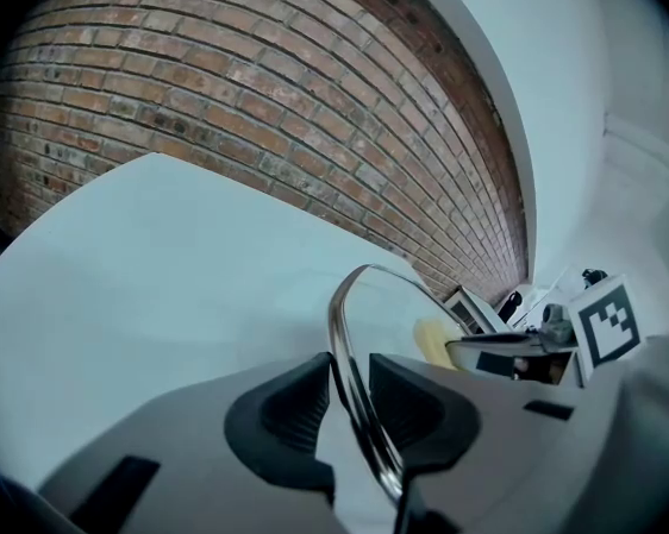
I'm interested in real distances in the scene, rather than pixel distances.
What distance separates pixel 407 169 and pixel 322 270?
0.49m

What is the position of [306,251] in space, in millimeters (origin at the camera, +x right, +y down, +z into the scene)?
(-51, -28, 325)

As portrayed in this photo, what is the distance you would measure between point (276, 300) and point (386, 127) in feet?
1.79

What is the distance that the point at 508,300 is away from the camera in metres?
1.88

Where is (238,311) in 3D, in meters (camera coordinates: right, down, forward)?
(-0.096, 0.044, 0.168)

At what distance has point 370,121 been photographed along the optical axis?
419mm

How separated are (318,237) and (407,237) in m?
0.50

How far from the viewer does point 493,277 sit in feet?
4.48

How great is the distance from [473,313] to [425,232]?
856 millimetres

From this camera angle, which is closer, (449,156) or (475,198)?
(449,156)

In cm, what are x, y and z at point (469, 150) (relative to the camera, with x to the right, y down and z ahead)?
(51.9, -46.2, 52.0)

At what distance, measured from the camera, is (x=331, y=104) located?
0.37 meters

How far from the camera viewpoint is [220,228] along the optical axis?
235mm

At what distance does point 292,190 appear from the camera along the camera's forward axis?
0.51 m

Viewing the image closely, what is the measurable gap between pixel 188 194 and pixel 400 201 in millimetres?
623

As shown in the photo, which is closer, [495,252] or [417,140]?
[417,140]

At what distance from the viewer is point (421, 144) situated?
48.5 centimetres

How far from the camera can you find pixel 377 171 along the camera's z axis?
1.723ft

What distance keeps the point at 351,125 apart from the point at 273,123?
208 millimetres

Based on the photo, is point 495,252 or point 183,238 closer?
point 183,238

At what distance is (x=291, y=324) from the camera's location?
7.66 inches

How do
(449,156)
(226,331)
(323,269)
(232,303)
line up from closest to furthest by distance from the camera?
1. (226,331)
2. (232,303)
3. (323,269)
4. (449,156)

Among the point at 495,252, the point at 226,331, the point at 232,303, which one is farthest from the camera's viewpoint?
the point at 495,252
